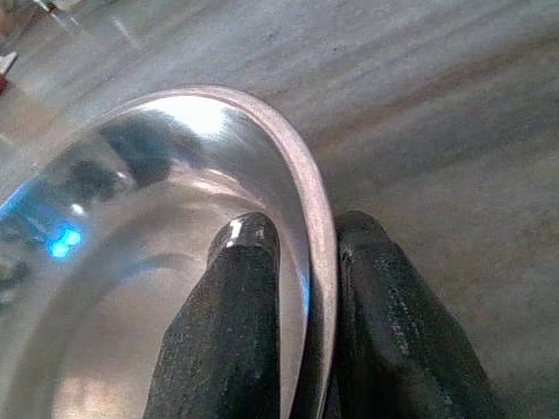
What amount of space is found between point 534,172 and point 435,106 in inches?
1.23

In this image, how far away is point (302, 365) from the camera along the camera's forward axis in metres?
0.07

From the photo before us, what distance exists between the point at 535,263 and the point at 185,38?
19.0 centimetres

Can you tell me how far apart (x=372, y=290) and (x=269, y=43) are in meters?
0.12

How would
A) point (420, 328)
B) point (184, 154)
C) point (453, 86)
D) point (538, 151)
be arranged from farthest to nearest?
point (184, 154), point (453, 86), point (538, 151), point (420, 328)

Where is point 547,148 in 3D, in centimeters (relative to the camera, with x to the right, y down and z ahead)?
(5.3, -1.2, 9.1)

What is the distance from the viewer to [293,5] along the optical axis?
0.597ft

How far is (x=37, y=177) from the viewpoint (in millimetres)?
174

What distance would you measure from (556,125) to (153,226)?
13.1 cm

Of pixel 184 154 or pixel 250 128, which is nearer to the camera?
pixel 250 128

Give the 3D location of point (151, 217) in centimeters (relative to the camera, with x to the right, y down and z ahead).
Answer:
(-4.8, 0.3, 17.2)

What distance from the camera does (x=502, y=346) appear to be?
7.2 cm

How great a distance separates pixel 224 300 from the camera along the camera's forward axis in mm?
67

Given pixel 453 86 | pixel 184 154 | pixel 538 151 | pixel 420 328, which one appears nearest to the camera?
pixel 420 328

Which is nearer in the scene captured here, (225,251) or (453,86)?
(225,251)

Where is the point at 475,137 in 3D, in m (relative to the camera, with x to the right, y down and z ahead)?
(0.043, -0.016, 0.101)

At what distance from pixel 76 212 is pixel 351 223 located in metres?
0.13

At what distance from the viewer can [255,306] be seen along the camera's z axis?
66 millimetres

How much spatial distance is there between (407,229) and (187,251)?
0.09 meters

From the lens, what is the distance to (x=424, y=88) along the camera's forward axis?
11.7 centimetres

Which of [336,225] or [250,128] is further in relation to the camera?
[250,128]

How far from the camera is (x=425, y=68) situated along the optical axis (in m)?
0.12

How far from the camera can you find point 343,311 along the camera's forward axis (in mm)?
74
